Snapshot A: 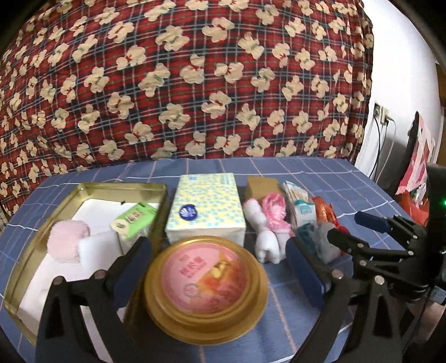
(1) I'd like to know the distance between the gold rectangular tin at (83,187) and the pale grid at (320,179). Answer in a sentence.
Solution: I get 563mm.
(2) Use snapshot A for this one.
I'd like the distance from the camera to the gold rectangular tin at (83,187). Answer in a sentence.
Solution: The camera is 255mm from the gold rectangular tin at (83,187).
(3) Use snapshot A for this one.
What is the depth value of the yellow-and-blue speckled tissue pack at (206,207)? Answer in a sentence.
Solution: I'd estimate 211mm.
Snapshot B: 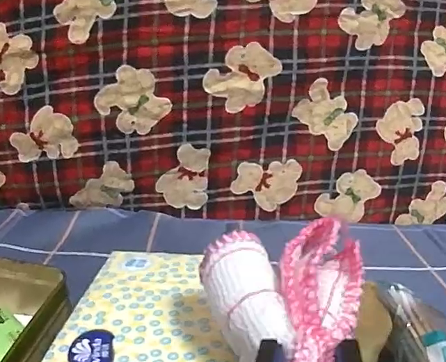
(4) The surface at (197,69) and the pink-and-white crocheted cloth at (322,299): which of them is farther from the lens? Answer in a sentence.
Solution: The surface at (197,69) is farther.
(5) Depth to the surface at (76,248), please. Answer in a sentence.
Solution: The depth is 378mm.
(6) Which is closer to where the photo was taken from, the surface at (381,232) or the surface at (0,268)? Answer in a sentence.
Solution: The closer one is the surface at (0,268).
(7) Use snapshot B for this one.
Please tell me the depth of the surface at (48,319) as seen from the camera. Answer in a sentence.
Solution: The camera is 205mm from the surface at (48,319).
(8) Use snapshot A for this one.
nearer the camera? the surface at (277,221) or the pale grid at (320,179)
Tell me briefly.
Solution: Closer: the surface at (277,221)
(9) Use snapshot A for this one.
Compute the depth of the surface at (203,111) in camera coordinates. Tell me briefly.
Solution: Around 400mm.
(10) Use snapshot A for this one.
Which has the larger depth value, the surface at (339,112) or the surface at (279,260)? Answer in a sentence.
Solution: It would be the surface at (339,112).
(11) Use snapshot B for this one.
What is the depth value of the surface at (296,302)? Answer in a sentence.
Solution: The depth is 128mm.
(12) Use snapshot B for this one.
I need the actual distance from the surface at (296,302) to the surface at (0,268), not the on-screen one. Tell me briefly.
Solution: Somewhere around 208mm.
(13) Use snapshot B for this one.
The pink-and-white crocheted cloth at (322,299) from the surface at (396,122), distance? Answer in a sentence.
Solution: They're about 371mm apart.
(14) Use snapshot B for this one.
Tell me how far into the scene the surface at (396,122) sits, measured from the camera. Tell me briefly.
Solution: Roughly 446mm from the viewpoint.
